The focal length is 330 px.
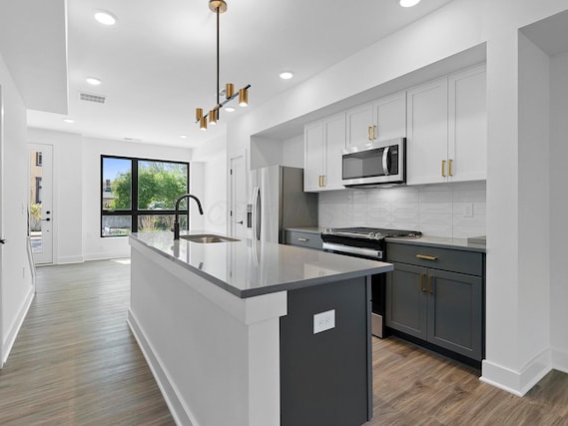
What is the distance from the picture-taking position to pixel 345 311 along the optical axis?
152 centimetres

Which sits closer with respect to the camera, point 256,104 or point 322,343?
point 322,343

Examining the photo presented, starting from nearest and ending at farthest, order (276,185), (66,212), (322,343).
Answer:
(322,343)
(276,185)
(66,212)

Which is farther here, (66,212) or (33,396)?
(66,212)

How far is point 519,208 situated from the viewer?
2.15 metres

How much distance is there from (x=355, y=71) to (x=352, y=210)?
61.8 inches

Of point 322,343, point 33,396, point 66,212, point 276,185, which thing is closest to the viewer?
point 322,343

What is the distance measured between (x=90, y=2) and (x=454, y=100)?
2902 mm

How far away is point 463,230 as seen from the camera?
2.99 metres

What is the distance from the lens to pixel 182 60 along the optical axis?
3358mm

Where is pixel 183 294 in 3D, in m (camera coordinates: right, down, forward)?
(-0.56, 0.46, 1.83)

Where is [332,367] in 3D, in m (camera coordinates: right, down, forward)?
(0.21, 0.68, 1.47)

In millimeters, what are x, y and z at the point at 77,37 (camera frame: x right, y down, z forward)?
(-1839, -1561, 2878)

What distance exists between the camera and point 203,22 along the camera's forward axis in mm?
2707

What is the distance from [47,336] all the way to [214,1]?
124 inches

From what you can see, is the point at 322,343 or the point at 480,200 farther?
the point at 480,200

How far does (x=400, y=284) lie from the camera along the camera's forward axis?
2842mm

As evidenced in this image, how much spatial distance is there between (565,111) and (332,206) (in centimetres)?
242

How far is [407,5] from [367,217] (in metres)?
2.10

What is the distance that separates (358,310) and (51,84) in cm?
373

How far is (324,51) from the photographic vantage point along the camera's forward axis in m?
3.20

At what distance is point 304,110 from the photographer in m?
3.89

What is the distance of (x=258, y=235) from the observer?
450 cm
